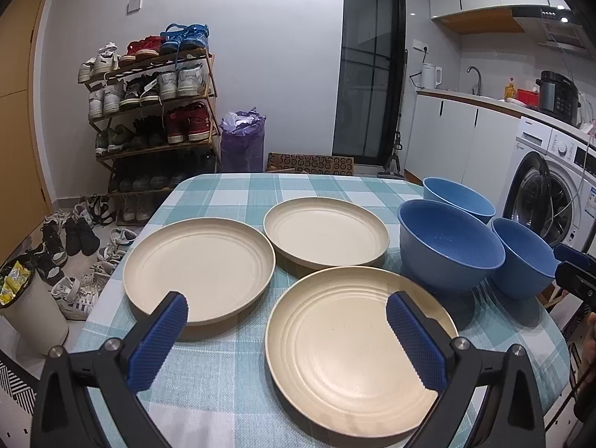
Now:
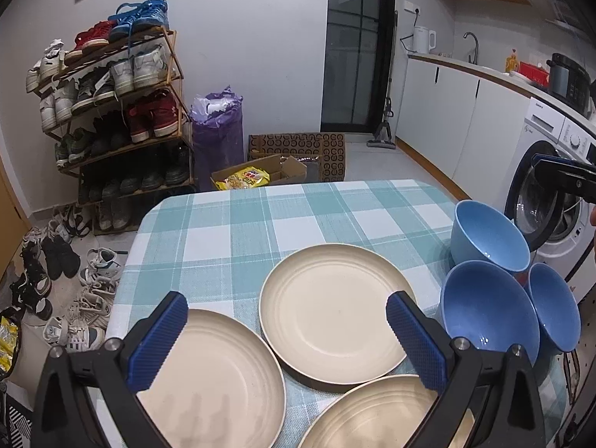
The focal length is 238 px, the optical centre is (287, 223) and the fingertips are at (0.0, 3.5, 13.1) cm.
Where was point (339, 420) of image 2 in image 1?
[319, 294]
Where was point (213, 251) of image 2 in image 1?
[234, 200]
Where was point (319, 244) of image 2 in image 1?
[314, 197]
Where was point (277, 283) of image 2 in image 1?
[279, 214]
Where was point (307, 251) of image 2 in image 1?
[304, 200]
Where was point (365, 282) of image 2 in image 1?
[349, 223]
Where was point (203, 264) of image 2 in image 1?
[224, 206]
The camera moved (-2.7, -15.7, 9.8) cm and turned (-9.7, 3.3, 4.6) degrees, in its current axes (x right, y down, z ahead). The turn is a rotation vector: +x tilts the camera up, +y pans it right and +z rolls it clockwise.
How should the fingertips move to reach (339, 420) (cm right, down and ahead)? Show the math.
In image 1: (319, 294)
Lens distortion: too large to triangulate
Depth ≈ 16.6 cm
Right of the camera ≈ 5.0 cm
Down from the camera ≈ 18.9 cm
Offset = (right, down, depth) - fingertips = (5.0, 18.9, 16.6) - (0.0, 3.5, 13.1) = (5.0, 15.4, 3.5) cm
Between the fingers? no
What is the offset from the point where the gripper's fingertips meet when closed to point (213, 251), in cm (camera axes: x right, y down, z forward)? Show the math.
In image 1: (234, 200)
Lens distortion: small
With the camera's turn undone = (234, 200) rotated by (9.7, -3.3, -4.6) degrees = (214, 163)
Shift in y = 163 - 251 = -88 px
Pixels from centre = 163 - 223 = -60 px
Depth = (focal length * move down - pixels from centre * move ahead) / shift = (238 * (-15.7) - (-60) * 9.8) / (-88) = (-3736.6 - (-588)) / (-88) = -3148.6 / (-88) = 35.8 cm
Right of the camera ≈ -11.6 cm
Down from the camera ≈ 4.4 cm
Offset = (right, down, depth) - fingertips = (-11.6, 4.4, 35.8) - (0.0, 3.5, 13.1) = (-11.6, 0.9, 22.7) cm
Between the fingers? no
